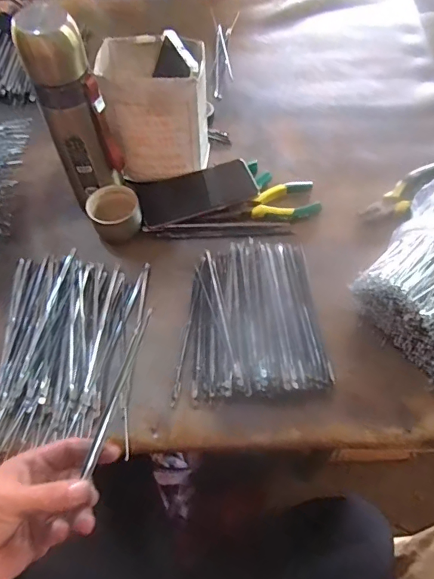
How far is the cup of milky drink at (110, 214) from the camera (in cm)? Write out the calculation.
Endpoints: (113, 184), (113, 244)
Physical span ≈ 7.7 cm
Span in pixels = 244 - 184 = 60 px
Focal length ≈ 460 px
Depth = focal length · physical span / span in pixels = 460 · 7.7 / 60 = 59.0 cm
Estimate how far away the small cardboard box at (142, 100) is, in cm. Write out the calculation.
Endpoints: (151, 35), (151, 181)
Physical span ≈ 19.0 cm
Span in pixels = 181 - 35 = 146 px
Depth = focal length · physical span / span in pixels = 460 · 19.0 / 146 = 59.9 cm
